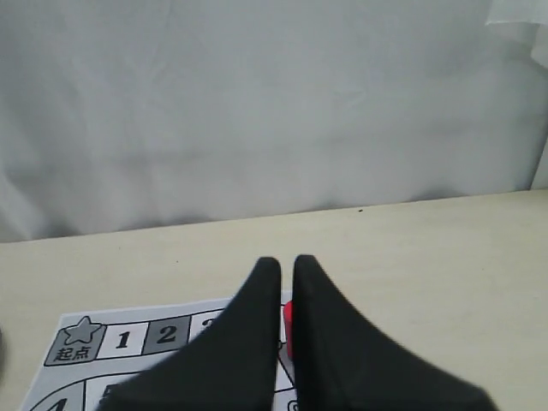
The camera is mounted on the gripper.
If I'm looking through this camera, how far away is the point at (414, 67) (metres)? Answer in a sentence.
Answer: From where the picture was taken, the point at (414, 67) is about 0.551 m away.
Which is farther from the spot the photo was taken from, the point at (500, 348) or the point at (25, 137)? Answer in a sentence.
Answer: Comparing the point at (25, 137) and the point at (500, 348), the more distant object is the point at (25, 137).
Which lies at the greater depth: the point at (451, 245) or the point at (229, 211)? Answer in a sentence.
Answer: Given the point at (451, 245) and the point at (229, 211), the farther one from the lens is the point at (229, 211).
Estimate how far from the lens the point at (366, 232) is. (Unit: metres) Answer in a sentence.
Answer: The point at (366, 232) appears at a camera distance of 0.592 m.
